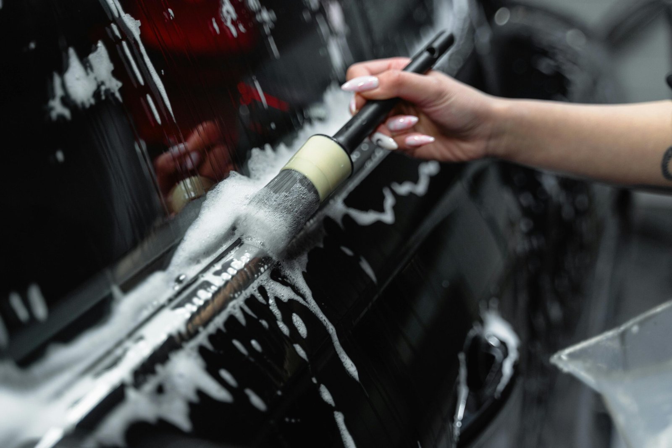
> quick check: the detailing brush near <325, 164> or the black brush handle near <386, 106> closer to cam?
The detailing brush is the nearer one.
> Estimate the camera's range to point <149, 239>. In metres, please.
0.391 m from the camera.
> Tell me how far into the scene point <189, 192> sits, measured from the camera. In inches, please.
Maybe 16.1 in.
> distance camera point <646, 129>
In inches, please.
22.9 in.
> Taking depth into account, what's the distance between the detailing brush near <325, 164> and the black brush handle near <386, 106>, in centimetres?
Somewhere around 10.8 cm.
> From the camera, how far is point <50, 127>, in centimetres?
Approximately 35.7 cm.
